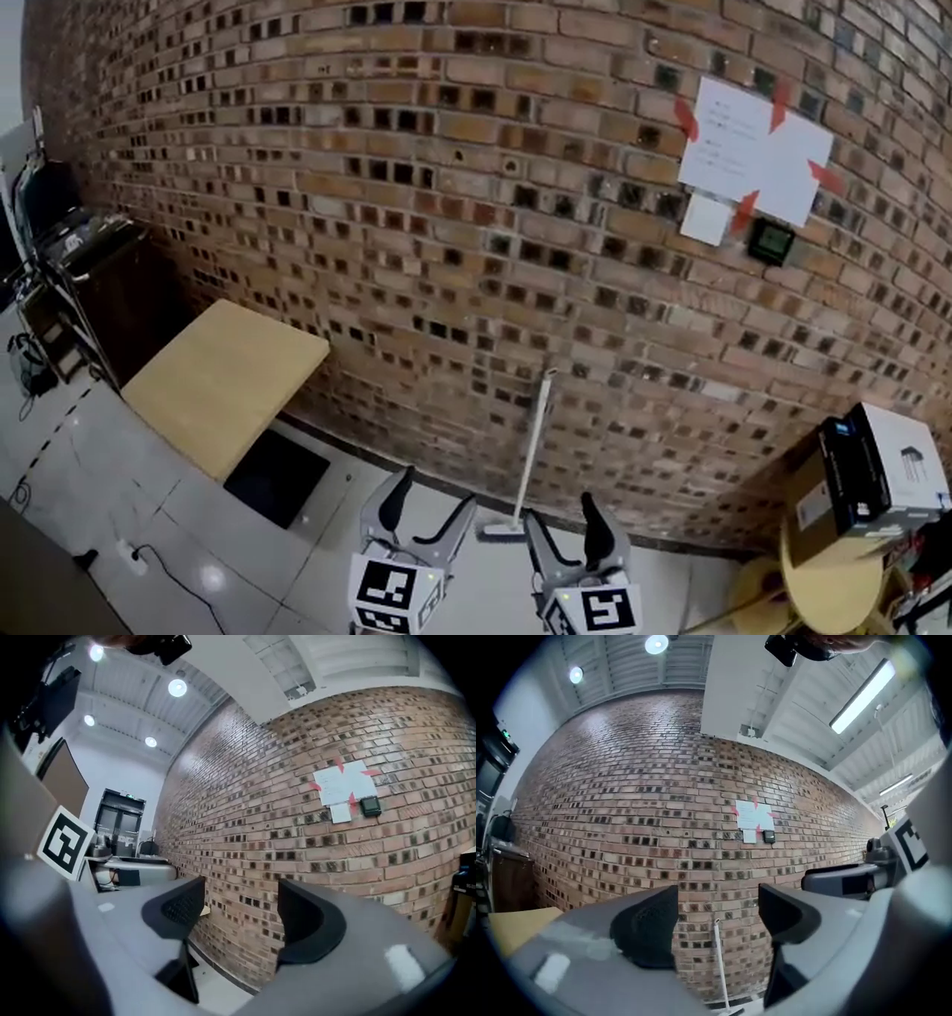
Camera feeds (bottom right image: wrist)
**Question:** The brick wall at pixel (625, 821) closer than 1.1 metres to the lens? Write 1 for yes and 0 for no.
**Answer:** 1

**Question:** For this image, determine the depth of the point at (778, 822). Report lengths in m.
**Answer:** 0.798

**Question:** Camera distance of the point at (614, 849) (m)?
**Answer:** 0.536

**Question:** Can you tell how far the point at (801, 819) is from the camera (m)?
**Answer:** 0.862

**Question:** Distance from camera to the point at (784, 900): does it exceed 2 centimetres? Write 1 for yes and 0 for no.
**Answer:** 1

